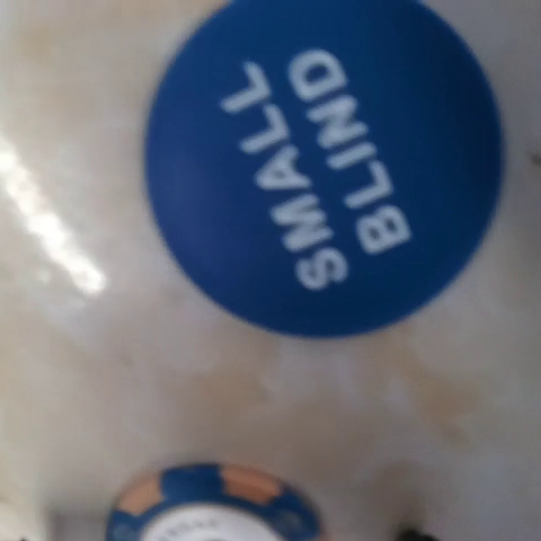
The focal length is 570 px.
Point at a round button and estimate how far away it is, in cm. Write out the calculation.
Pixel: (322, 158)
Edge pixels: (145, 168), (502, 168)
Span in the image = 502 − 145 = 357 px
Actual span ≈ 4.9 cm
Depth = focal length × actual span ÷ span in the image = 570 × 4.9 ÷ 357 = 7.8 cm
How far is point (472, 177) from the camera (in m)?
0.072
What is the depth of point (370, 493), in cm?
9.1
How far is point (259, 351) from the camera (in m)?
0.086
